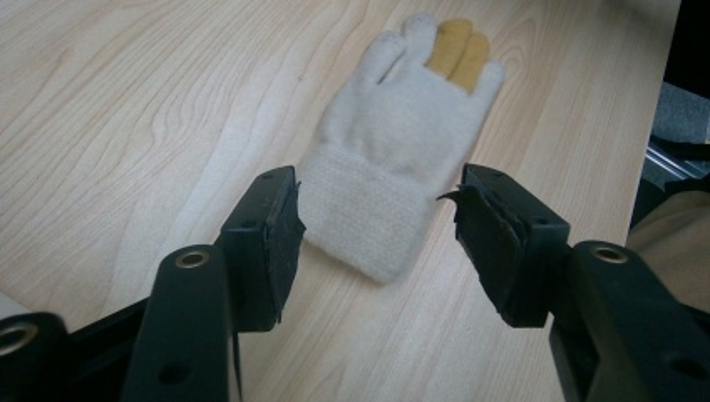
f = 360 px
depth at the surface at column 571, row 371 ... 6.6 centimeters
measured depth of the surface at column 608, row 19 ... 31.5 centimeters
the surface at column 136, row 123 distance from lens ... 20.5 centimeters
the surface at column 96, row 235 z-depth ... 18.0 centimeters
the surface at column 235, row 67 vs the surface at column 385, row 352 closest ... the surface at column 385, row 352
3D dist the surface at column 235, row 67 to the surface at column 385, row 352 ... 19.1 centimeters
